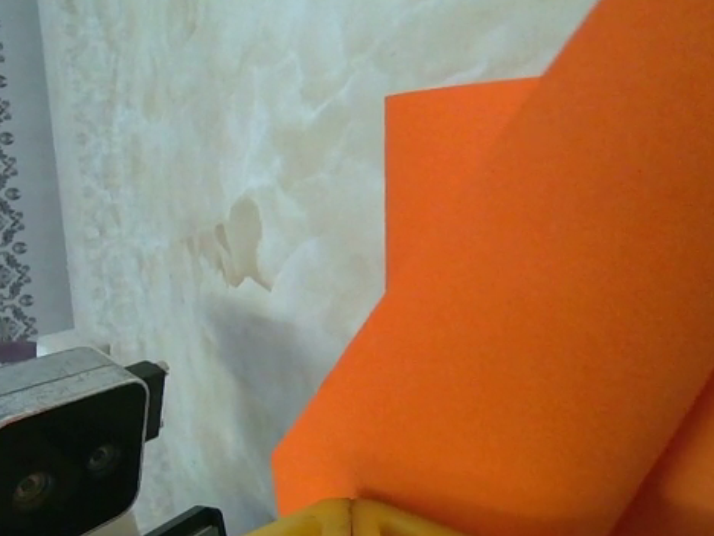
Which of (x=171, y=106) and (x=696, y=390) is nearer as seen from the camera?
(x=696, y=390)

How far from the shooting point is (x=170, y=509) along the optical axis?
1.031ft

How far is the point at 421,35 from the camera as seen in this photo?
10.2cm

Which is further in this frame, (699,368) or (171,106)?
(171,106)

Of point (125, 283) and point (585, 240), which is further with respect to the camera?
point (125, 283)

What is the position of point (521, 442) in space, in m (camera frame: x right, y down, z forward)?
(0.018, 0.020, 0.067)

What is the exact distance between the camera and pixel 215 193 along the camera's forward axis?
0.199 meters

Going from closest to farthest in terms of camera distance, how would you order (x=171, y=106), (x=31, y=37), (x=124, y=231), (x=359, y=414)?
(x=359, y=414) < (x=171, y=106) < (x=124, y=231) < (x=31, y=37)

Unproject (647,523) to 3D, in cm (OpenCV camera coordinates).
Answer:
(3.4, 3.0, 6.9)

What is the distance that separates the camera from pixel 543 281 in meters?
0.062

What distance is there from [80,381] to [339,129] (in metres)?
0.084

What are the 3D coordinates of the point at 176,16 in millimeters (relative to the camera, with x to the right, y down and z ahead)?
(-64, -89, 217)

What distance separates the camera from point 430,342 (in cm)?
7.2

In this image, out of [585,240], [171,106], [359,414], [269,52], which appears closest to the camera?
[585,240]

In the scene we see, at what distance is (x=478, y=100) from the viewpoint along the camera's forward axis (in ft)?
0.289

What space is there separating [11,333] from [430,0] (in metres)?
0.688

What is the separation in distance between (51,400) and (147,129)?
169mm

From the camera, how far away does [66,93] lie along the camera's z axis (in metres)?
0.484

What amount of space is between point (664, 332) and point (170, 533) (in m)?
0.176

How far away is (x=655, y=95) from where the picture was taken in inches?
2.12

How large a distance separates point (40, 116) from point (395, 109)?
66.5cm

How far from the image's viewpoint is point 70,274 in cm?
59.8
